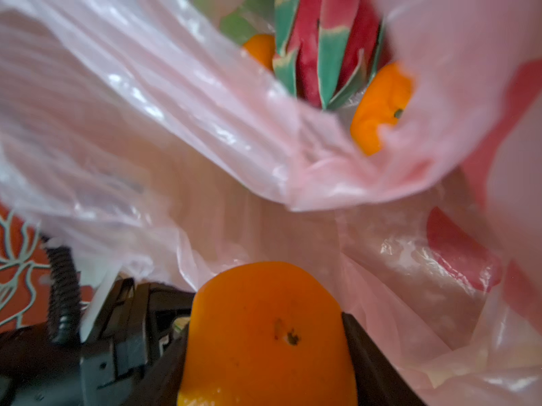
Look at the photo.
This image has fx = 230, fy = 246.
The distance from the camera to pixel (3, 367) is 0.126 meters.
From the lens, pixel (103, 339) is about 0.124 meters away.
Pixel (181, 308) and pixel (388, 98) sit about 0.186 meters from each other.
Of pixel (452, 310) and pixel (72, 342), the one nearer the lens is pixel (72, 342).
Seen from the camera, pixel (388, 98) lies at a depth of 0.142 meters.
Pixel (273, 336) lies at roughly 0.075 meters from the camera.
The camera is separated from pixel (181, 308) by 0.155 meters.
